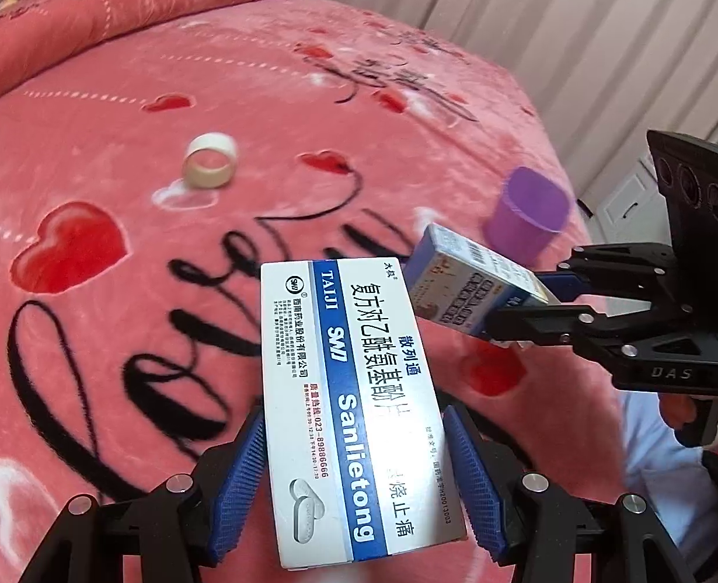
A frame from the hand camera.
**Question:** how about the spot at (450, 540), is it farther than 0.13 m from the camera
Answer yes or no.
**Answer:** no

